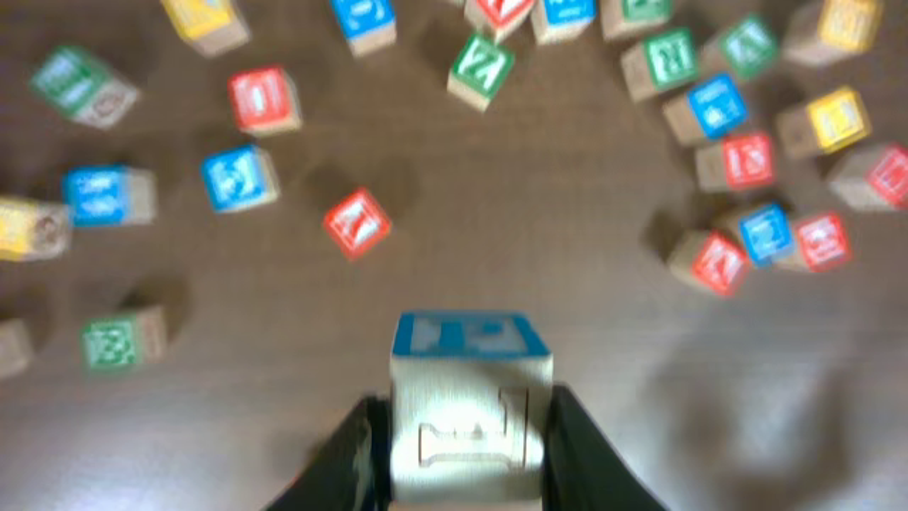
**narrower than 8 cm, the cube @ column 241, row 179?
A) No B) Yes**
B)

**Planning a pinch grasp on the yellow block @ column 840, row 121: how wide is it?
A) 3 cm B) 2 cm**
A)

